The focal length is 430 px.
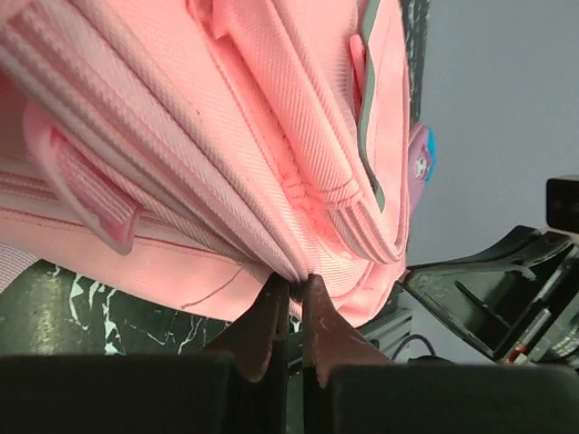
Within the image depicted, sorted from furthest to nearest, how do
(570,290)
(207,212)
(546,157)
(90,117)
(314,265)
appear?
(546,157), (570,290), (314,265), (207,212), (90,117)

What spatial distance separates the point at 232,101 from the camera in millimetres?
126

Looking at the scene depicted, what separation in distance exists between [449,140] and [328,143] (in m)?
0.713

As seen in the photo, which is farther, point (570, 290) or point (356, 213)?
point (570, 290)

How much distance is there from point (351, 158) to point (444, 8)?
2.616 ft

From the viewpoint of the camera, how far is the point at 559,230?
322 millimetres

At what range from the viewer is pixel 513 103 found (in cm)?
74.2

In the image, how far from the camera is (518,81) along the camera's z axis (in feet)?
2.425

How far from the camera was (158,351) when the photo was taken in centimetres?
27.5

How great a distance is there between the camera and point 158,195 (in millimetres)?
123

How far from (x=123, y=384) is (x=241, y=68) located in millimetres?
113

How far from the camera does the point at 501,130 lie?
0.749 meters

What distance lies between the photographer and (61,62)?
92 mm

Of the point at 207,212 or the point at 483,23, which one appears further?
the point at 483,23

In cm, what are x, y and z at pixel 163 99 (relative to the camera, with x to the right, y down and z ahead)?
(-3.1, -2.9, 10.7)

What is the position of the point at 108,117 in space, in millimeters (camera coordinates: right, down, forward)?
(-43, -23, 103)

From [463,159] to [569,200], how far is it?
0.480 meters

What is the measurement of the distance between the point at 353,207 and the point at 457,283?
16.9 cm

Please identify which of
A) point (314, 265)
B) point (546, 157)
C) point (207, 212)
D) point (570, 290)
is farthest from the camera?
point (546, 157)

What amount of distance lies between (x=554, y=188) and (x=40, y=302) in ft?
1.140

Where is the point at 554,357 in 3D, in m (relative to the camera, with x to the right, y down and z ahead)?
(0.187, 0.099, 0.296)

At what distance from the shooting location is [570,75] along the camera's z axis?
0.703 meters

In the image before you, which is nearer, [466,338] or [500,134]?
[466,338]
